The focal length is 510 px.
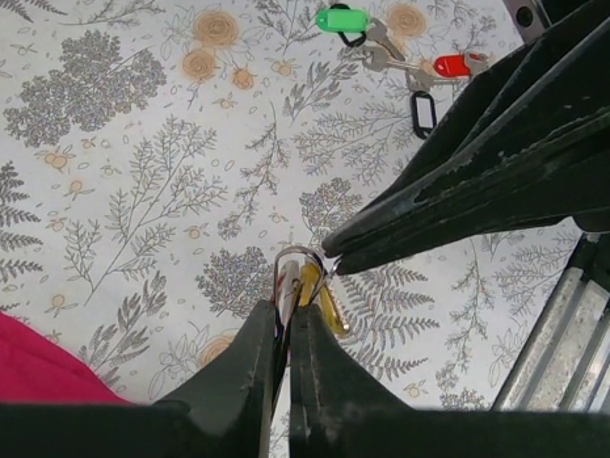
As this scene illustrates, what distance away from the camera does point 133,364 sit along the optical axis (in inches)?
13.68

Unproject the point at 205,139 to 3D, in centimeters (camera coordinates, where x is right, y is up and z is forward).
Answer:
(-8.1, 7.2, 41.5)

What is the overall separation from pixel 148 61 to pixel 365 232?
36.8 centimetres

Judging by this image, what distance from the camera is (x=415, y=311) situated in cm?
39.9

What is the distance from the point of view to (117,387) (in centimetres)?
34.0

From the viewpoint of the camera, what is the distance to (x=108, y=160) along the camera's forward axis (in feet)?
1.29

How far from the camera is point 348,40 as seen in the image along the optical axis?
47.4 centimetres

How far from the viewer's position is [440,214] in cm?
11.7

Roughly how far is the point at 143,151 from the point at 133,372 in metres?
0.17

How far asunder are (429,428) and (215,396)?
0.05 meters

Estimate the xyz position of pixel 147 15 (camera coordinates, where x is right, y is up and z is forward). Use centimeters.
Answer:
(-13.7, 18.6, 44.5)

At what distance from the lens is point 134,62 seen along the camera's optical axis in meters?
0.43

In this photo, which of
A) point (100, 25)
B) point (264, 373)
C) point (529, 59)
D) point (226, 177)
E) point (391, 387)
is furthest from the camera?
point (100, 25)

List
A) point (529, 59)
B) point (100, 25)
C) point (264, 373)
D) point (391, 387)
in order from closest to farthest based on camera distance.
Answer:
1. point (264, 373)
2. point (529, 59)
3. point (391, 387)
4. point (100, 25)

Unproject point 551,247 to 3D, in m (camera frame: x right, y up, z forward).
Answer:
(0.213, -0.016, 0.442)

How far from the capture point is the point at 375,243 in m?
0.12

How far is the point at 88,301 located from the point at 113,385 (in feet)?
0.20

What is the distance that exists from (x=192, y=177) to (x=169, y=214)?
0.115ft

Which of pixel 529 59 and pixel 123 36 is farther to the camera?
pixel 123 36

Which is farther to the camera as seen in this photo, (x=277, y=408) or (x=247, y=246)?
(x=247, y=246)

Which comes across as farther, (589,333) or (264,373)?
(589,333)

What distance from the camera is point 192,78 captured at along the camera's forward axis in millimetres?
432

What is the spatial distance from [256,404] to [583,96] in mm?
85
